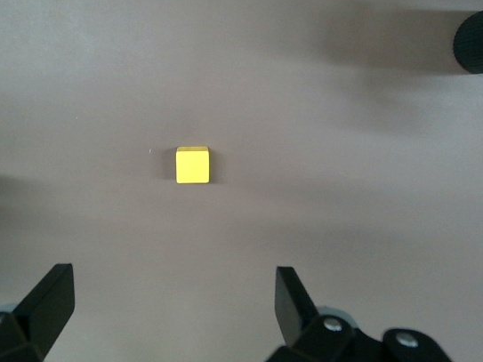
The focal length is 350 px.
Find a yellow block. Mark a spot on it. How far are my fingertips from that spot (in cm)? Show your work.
Where the fingertips would meet: pixel (177, 275), depth ≈ 16.4 cm
Yellow block: pixel (193, 159), depth ≈ 52.1 cm
Ahead = object depth - fingertip depth = 52.1 - 16.4 = 35.7 cm
Right of the fingertips ≈ 0.0 cm
Down from the fingertips ≈ -4.5 cm
Distance = √(ahead² + right² + down²) = √(35.7² + 0.0² + (-4.5)²) = 36.0 cm
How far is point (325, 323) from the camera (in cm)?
10.5
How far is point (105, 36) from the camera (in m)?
0.54
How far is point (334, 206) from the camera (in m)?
0.58
